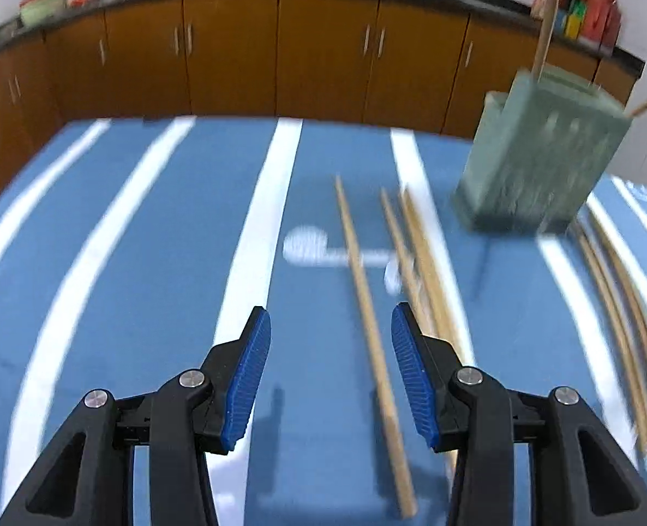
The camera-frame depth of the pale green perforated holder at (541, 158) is 21.0 cm.
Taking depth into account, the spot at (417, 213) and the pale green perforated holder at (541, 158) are 11.7 cm apart.
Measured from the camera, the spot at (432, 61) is 115.4 cm away.
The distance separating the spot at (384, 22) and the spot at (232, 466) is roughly 137.7 cm.
